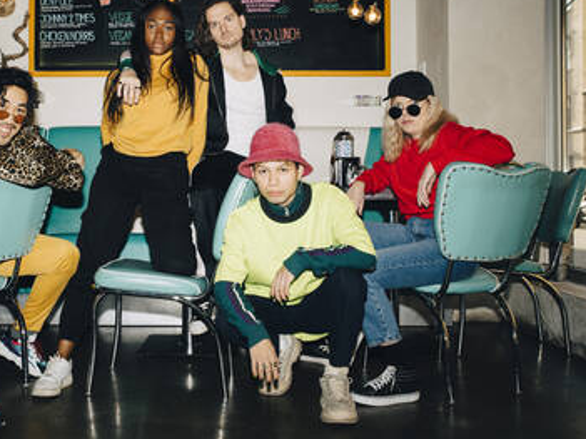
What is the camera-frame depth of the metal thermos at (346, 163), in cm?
335.4
